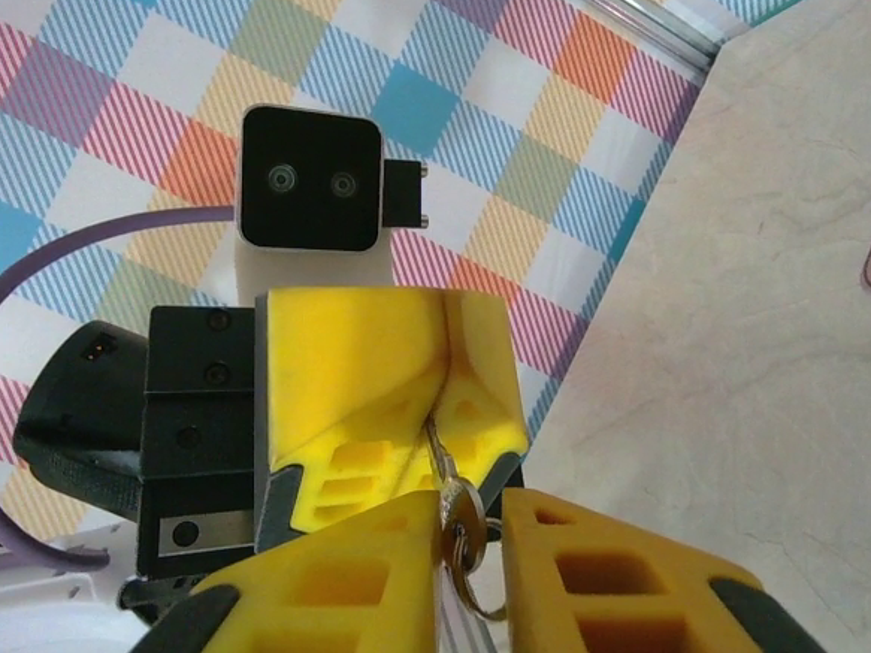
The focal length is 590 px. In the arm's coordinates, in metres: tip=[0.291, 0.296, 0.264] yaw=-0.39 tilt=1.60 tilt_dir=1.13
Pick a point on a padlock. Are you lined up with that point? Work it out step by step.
Padlock: pixel (462, 526)
Where the gripper would land if it went straight down: right of the image
Offset right in the image ≈ 0.002 m
Offset up in the image ≈ -0.004 m
Image right, in the arm's axes = (cos(yaw), sin(yaw)) = (cos(-0.39), sin(-0.39)) = (0.925, -0.380)
Image up, in the arm's axes = (-sin(yaw), cos(yaw)) = (0.380, 0.925)
Move = offset right × image right + offset up × image up = 0.002 × (0.925, -0.380) + (-0.004) × (0.380, 0.925) = (0.000, -0.004) m
Target = tip + move = (0.291, 0.296) + (0.000, -0.004) = (0.291, 0.292) m
Length of the move = √(0.000² + (-0.004)²) = 0.004 m
Lined up (within 0.02 m)? 0.004 < 0.02, so yes
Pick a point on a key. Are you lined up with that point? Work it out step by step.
Key: pixel (436, 449)
Where the gripper would land if it went straight down: right of the image
Offset right in the image ≈ 0.003 m
Offset up in the image ≈ 0.010 m
Image right, in the arm's axes = (cos(yaw), sin(yaw)) = (cos(-0.39), sin(-0.39)) = (0.925, -0.380)
Image up, in the arm's axes = (-sin(yaw), cos(yaw)) = (0.380, 0.925)
Move = offset right × image right + offset up × image up = 0.003 × (0.925, -0.380) + 0.010 × (0.380, 0.925) = (0.007, 0.008) m
Target = tip + move = (0.291, 0.296) + (0.007, 0.008) = (0.298, 0.304) m
Length of the move = √(0.007² + 0.008²) = 0.011 m
Lined up (within 0.02 m)? 0.011 < 0.02, so yes
